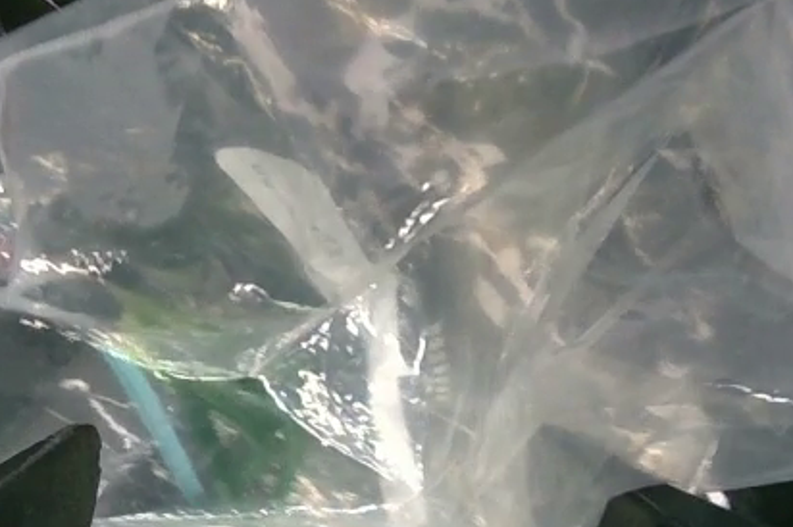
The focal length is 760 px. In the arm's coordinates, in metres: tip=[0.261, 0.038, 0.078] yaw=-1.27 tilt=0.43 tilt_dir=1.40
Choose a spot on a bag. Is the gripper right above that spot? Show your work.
Bag: at (412, 245)
Going straight down, the gripper lands at: (401, 278)
Gap right in the picture ~ 0.001 m
Gap up in the picture ~ 0.008 m
Picture right, in the arm's axes = (cos(yaw), sin(yaw)) = (cos(-1.27), sin(-1.27)) = (0.296, -0.955)
Picture up, in the arm's axes = (-sin(yaw), cos(yaw)) = (0.955, 0.296)
Move = gap right * picture right + gap up * picture up = 0.001 * (0.296, -0.955) + 0.008 * (0.955, 0.296) = (0.008, 0.001) m
Goal = tip + move = (0.261, 0.038) + (0.008, 0.001) = (0.269, 0.039) m
Length of the move = sqrt(0.008**2 + 0.001**2) = 0.008 m
Lined up (within 0.02 m)? 0.008 < 0.02, so yes
